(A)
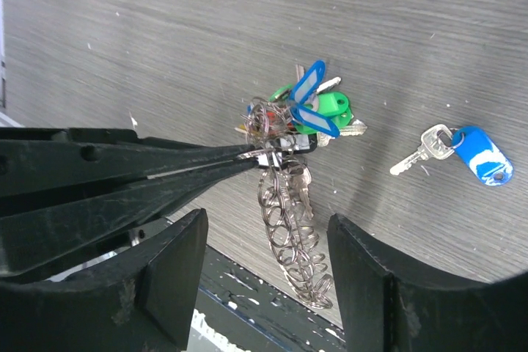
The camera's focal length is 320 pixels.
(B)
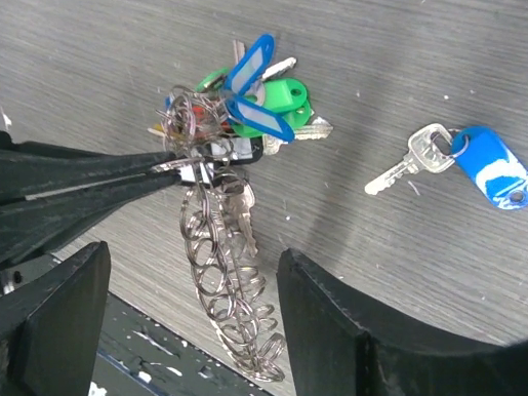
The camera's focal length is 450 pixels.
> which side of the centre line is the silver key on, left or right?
Right.
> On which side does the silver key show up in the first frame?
Right.
